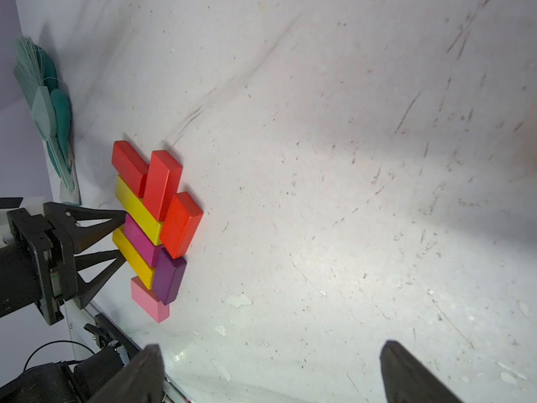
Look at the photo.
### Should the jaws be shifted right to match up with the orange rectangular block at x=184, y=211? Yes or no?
no

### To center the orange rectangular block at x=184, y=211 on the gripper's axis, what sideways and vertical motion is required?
left: 7.8cm; down: 2.0cm

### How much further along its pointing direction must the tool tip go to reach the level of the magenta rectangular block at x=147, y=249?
roughly 17.7cm

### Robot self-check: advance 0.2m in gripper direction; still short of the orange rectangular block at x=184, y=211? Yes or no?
no

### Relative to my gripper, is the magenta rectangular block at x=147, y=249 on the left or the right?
left

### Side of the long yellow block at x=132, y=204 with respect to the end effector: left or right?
left

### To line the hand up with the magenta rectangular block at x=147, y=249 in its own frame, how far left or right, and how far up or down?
left: 13.6cm; down: 7.9cm

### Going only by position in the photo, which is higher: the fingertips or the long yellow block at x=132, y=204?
the long yellow block at x=132, y=204

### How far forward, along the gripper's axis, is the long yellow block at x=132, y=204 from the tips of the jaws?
roughly 19.9cm

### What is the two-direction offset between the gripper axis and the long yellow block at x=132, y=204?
left: 15.4cm; down: 3.9cm

